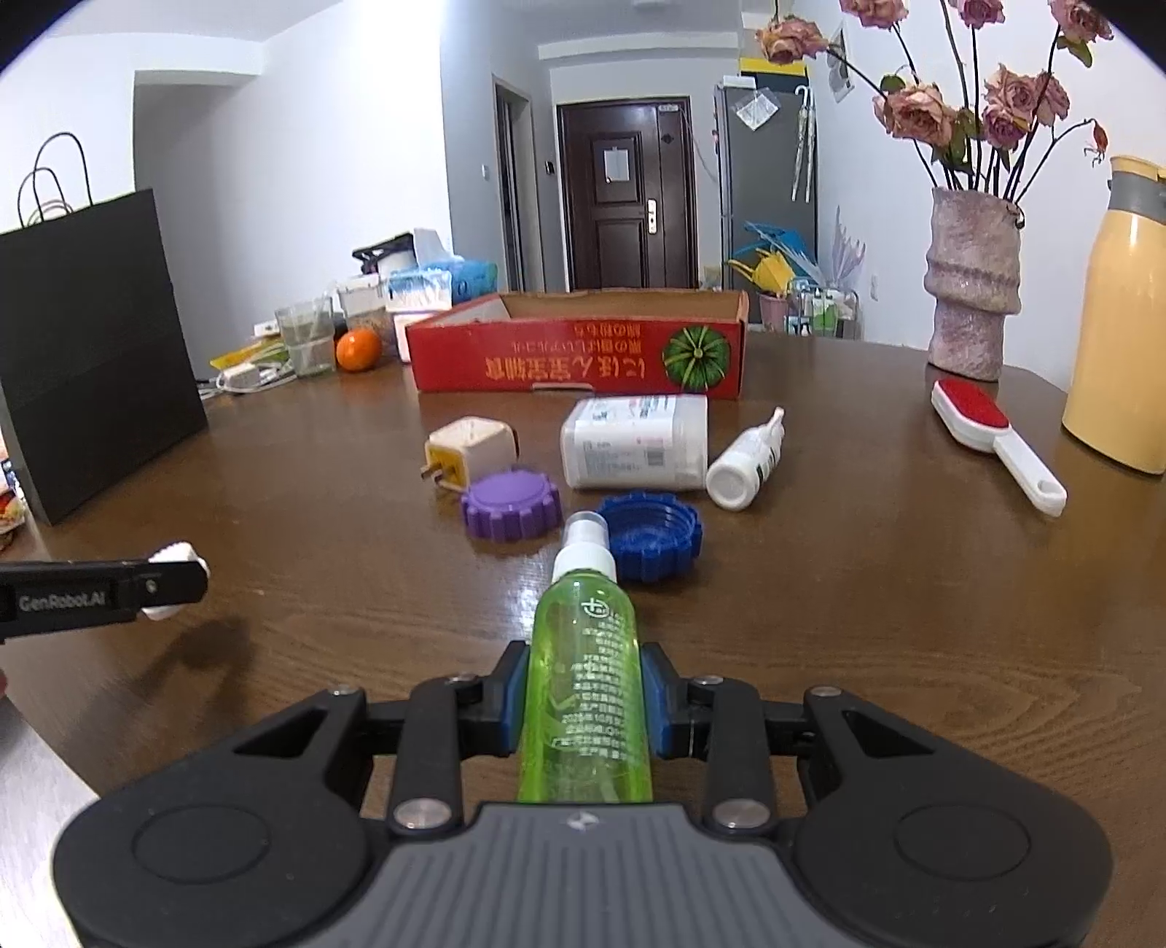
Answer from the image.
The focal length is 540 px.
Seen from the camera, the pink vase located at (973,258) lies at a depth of 462 millimeters.
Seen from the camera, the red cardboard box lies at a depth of 457 millimeters.
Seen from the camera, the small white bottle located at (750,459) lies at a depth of 292 millimeters.
